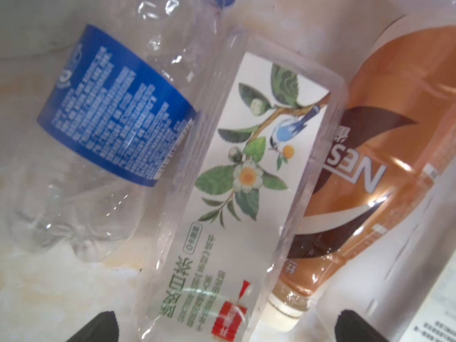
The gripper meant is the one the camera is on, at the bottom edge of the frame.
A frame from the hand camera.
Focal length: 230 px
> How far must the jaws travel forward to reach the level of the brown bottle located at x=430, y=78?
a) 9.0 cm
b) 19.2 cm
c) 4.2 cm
c
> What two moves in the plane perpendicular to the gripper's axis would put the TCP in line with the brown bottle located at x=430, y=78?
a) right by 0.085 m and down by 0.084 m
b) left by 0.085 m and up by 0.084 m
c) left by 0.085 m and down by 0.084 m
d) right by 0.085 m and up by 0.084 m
d
